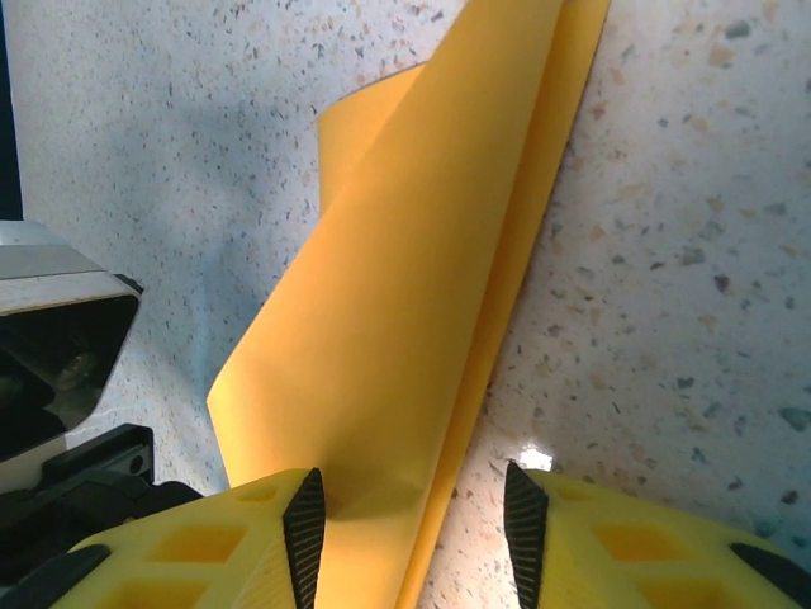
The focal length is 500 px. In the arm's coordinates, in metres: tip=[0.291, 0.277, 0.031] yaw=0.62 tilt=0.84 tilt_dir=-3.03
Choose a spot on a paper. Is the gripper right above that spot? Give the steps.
Paper: at (406, 317)
Where the gripper would land: (485, 460)
Offset right in the image ~ -0.008 m
Offset up in the image ~ 0.032 m
Image right, in the arm's axes = (cos(yaw), sin(yaw)) = (cos(0.62), sin(0.62)) = (0.814, 0.581)
Image up, in the arm's axes = (-sin(yaw), cos(yaw)) = (-0.581, 0.814)
Move = offset right * image right + offset up * image up = -0.008 * (0.814, 0.581) + 0.032 * (-0.581, 0.814) = (-0.025, 0.021) m
New position = tip + move = (0.291, 0.277) + (-0.025, 0.021) = (0.266, 0.298) m
Distance to move = sqrt((-0.025)**2 + 0.021**2) = 0.033 m
Lined up (within 0.02 m)? 0.033 >= 0.02, so no
